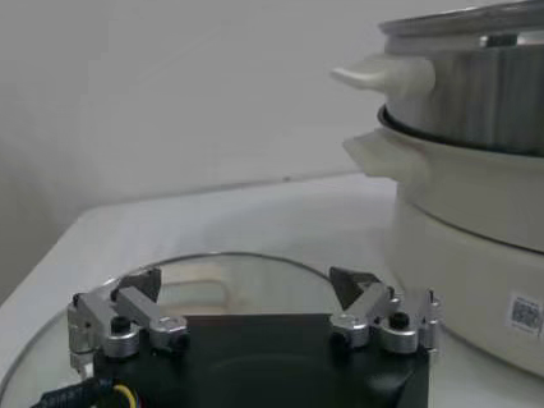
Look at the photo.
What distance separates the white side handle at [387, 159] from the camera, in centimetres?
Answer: Somewhere near 28.8 centimetres.
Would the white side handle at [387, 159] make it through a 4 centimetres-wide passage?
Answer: yes
